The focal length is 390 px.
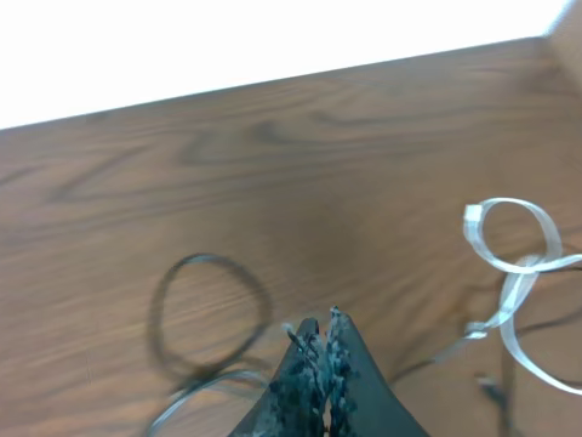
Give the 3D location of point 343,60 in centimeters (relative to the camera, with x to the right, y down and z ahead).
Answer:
(7.1, -21.1, 51.9)

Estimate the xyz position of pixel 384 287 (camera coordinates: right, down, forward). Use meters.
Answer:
(0.097, 0.070, 0.397)

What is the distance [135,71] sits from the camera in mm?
438

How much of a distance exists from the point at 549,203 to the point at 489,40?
27.6 cm

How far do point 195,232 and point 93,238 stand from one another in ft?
0.327

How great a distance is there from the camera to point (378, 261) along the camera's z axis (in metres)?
0.410

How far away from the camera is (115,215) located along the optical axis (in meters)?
0.418

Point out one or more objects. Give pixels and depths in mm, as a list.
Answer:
- flat white figure-eight (543, 282): 408 mm
- white wall (234, 49): 452 mm

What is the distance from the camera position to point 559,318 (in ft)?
1.280

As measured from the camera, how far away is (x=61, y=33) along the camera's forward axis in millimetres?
381

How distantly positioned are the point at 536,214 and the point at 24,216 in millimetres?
562

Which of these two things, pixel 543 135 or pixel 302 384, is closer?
pixel 302 384

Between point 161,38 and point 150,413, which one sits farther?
point 161,38

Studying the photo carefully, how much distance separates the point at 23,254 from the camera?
39.5cm

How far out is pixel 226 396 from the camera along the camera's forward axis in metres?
0.345

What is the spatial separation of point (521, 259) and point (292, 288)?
0.256 meters

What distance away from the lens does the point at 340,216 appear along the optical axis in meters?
0.432

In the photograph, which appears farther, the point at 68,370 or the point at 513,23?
the point at 513,23
